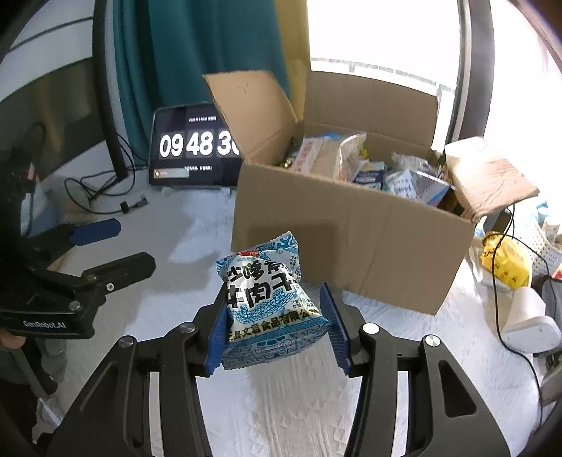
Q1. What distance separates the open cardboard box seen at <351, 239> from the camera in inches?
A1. The distance from the camera to the open cardboard box seen at <351, 239> is 8.1 in.

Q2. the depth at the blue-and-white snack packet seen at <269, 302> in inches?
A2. The scene depth at the blue-and-white snack packet seen at <269, 302> is 3.8 in.

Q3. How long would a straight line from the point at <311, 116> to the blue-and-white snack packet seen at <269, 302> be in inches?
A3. Straight-line distance, the point at <311, 116> to the blue-and-white snack packet seen at <269, 302>: 15.1 in.

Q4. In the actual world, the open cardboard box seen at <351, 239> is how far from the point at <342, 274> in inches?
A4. Going straight from the open cardboard box seen at <351, 239> to the point at <342, 274> covers 1.6 in.

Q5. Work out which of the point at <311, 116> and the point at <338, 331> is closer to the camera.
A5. The nearer to the camera, of the point at <311, 116> and the point at <338, 331>, is the point at <338, 331>.

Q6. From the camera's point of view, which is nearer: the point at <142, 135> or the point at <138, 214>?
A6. Between the point at <142, 135> and the point at <138, 214>, the one that comes first in depth is the point at <138, 214>.

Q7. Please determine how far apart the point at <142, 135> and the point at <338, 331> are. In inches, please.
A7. The straight-line distance between the point at <142, 135> and the point at <338, 331> is 24.8 in.

